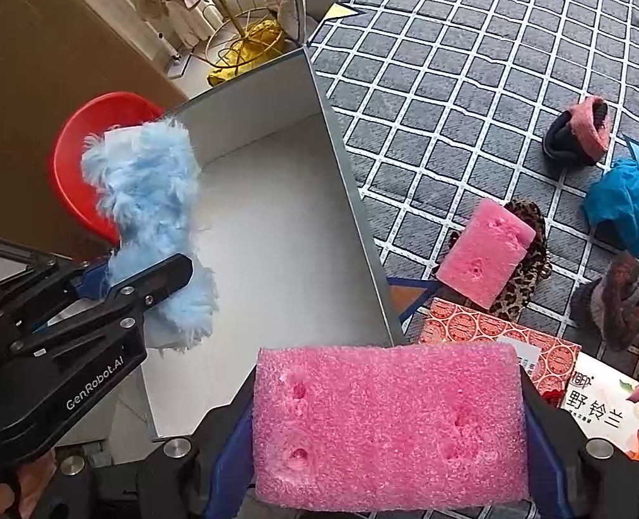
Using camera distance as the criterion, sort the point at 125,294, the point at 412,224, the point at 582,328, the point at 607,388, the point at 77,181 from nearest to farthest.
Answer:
1. the point at 125,294
2. the point at 607,388
3. the point at 582,328
4. the point at 412,224
5. the point at 77,181

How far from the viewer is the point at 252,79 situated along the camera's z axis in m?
0.32

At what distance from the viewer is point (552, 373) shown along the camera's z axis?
149mm

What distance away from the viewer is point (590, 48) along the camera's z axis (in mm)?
313

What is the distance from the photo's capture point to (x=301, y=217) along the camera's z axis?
367 mm

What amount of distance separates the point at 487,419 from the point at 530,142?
319mm

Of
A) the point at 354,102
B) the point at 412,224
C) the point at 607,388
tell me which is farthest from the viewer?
the point at 354,102

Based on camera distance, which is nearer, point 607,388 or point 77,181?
point 607,388

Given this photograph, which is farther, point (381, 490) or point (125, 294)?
point (125, 294)

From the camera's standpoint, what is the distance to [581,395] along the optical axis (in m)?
0.21

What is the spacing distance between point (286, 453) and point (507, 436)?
0.06 metres

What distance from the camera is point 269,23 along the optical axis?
1049mm

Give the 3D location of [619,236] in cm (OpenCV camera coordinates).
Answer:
(26.5, -2.3, 27.1)

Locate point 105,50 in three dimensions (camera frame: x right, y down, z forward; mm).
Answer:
(-513, -468, 699)

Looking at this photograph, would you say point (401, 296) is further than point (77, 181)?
No

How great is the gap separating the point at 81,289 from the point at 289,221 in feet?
0.72

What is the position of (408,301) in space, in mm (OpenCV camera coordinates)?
(75, 35, 323)

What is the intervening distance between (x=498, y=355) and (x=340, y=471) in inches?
1.97

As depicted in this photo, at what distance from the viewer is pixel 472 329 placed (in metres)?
0.17

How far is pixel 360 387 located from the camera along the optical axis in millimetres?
92

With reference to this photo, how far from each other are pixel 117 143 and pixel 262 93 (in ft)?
0.61

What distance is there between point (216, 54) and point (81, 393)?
1.34 m

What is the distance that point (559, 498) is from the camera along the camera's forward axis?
0.186 ft
